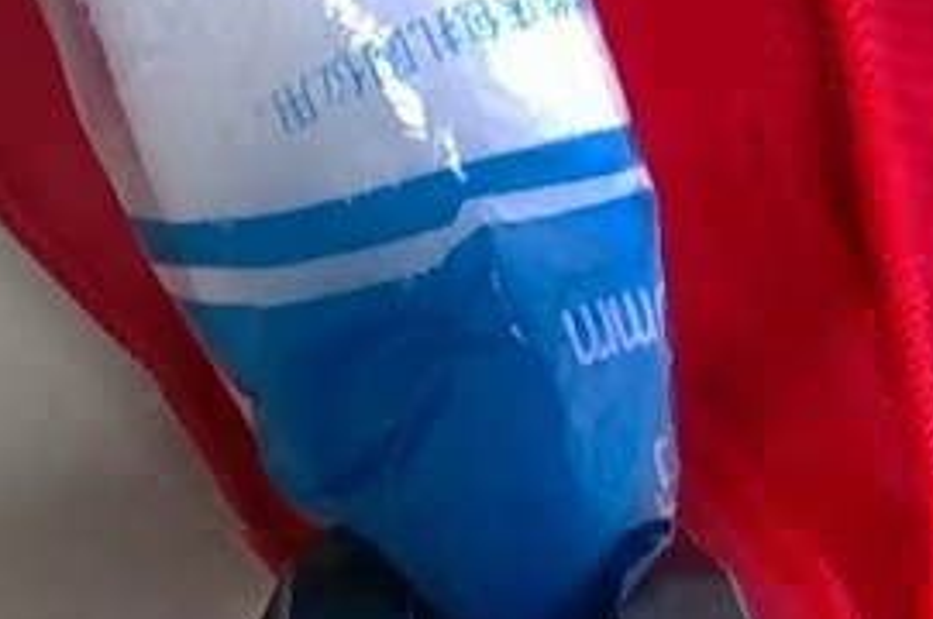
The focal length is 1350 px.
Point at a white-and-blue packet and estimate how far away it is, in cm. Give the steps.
Pixel: (325, 63)
Endpoints: (128, 217), (598, 30)
Apparent size = √((598 − 128)² + (217 − 30)²) = 506 px
Actual size ≈ 2.8 cm
Depth = focal length × actual size ÷ apparent size = 1350 × 2.8 ÷ 506 = 7.5 cm
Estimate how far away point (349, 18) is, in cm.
6.8
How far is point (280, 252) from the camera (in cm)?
7.1
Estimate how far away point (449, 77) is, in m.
0.069
